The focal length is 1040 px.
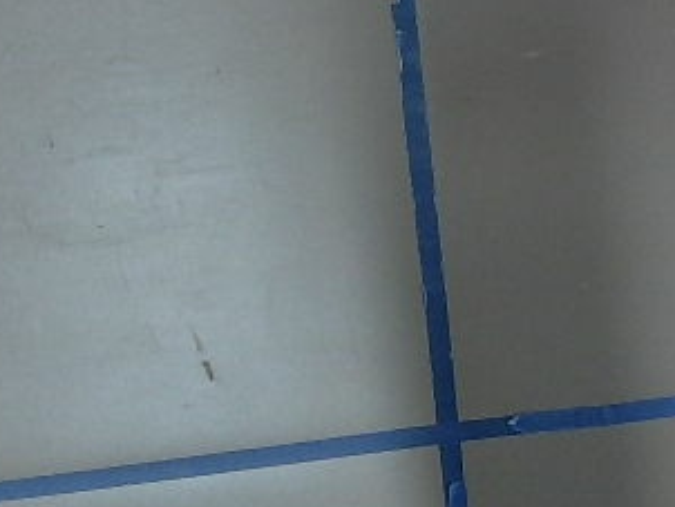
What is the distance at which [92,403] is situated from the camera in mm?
465

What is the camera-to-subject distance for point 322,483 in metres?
0.477

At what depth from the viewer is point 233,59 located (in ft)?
1.400

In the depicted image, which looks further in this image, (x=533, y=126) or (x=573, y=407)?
(x=573, y=407)

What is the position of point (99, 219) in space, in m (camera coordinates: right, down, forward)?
(-0.101, -0.014, 0.444)

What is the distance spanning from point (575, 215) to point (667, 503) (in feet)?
0.481

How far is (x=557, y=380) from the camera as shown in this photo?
46.5 cm

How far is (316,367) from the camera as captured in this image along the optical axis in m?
0.462

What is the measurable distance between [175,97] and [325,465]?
0.585ft

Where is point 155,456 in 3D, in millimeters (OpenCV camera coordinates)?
(-82, 92, 472)

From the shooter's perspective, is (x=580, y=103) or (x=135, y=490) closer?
(x=580, y=103)

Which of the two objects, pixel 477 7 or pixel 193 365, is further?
pixel 193 365

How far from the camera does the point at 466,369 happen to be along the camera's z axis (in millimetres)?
463

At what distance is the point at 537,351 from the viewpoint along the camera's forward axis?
1.514ft

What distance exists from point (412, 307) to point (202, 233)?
9.7cm

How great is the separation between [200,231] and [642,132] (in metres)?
0.193

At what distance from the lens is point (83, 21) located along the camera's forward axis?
42.2 cm

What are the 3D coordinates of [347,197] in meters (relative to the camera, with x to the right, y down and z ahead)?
(0.004, -0.024, 0.442)

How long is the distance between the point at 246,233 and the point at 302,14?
96 millimetres

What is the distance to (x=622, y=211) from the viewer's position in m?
0.445

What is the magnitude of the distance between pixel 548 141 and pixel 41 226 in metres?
0.219
